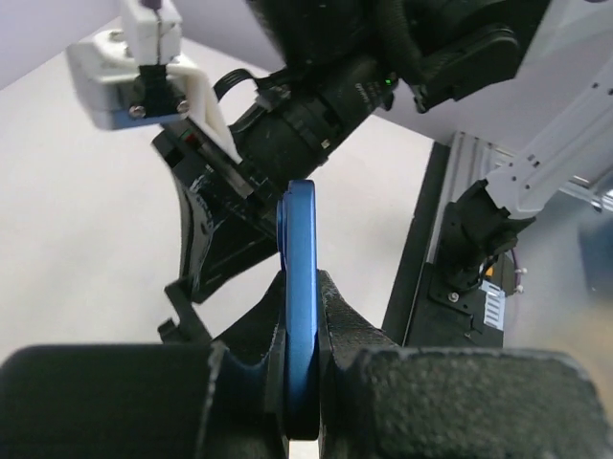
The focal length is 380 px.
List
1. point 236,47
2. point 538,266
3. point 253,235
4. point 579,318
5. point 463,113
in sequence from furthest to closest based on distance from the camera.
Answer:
point 236,47 > point 463,113 > point 538,266 > point 579,318 > point 253,235

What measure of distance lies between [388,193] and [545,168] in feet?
0.852

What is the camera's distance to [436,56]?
21.1 cm

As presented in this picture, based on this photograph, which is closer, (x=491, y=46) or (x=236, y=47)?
(x=491, y=46)

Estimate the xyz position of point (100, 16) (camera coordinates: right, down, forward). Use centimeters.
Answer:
(-41.0, -43.0, 72.9)

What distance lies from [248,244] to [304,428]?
174mm

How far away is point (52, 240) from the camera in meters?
0.481

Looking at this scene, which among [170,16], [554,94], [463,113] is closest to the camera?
[170,16]

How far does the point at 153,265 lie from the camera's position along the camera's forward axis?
0.489m

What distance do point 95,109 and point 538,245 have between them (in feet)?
2.247

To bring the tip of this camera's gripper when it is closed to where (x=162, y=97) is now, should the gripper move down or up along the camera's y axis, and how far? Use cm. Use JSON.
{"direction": "up", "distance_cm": 7.4}

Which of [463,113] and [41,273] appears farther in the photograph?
[463,113]

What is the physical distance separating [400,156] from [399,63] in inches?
19.59

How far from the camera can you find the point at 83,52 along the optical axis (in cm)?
15.1

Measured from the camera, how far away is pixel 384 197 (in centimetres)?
63.1

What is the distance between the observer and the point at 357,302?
0.513 meters

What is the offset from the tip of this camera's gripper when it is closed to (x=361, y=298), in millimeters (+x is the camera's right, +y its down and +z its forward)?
(75, 70, 370)

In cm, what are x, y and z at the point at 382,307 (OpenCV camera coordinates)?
(10.2, 9.9, 51.8)

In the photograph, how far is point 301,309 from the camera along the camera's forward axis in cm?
9.2

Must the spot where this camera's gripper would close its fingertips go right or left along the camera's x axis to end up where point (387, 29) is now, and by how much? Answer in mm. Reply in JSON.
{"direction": "right", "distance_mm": 44}

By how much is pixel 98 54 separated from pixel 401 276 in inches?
18.93

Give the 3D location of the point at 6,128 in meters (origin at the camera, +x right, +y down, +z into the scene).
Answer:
(-0.460, -0.163, 0.565)

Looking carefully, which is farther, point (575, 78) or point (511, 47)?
point (575, 78)

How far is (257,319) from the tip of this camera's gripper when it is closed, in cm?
5.7

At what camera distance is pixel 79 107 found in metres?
0.615

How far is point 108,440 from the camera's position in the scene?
0.096ft

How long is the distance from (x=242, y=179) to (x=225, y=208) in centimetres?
2.7
